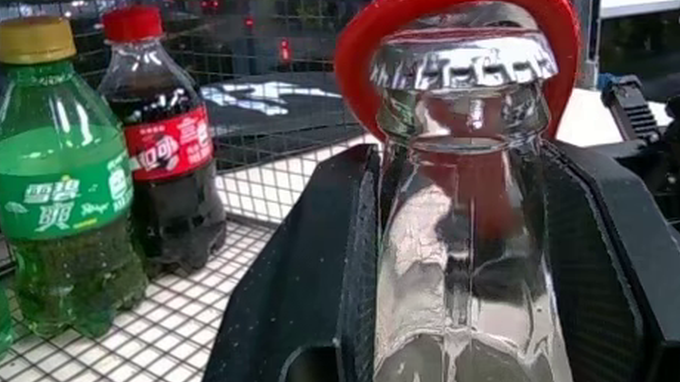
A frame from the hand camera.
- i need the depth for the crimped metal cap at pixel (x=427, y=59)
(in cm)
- roughly 8.2 centimeters
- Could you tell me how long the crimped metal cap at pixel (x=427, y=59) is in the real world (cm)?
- roughly 2.6 centimeters
